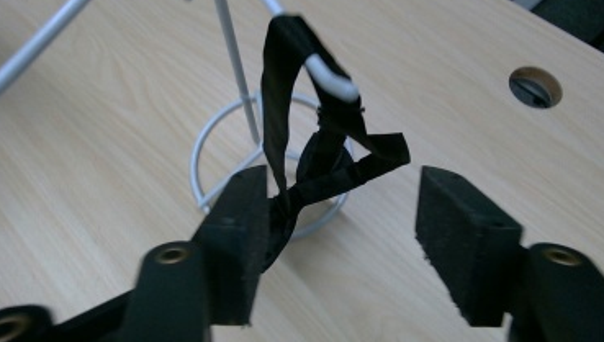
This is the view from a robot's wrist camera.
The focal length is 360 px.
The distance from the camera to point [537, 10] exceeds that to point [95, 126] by 87.9 centimeters.
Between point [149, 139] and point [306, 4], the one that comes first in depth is point [149, 139].
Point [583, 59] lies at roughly 34.3 centimeters from the camera.
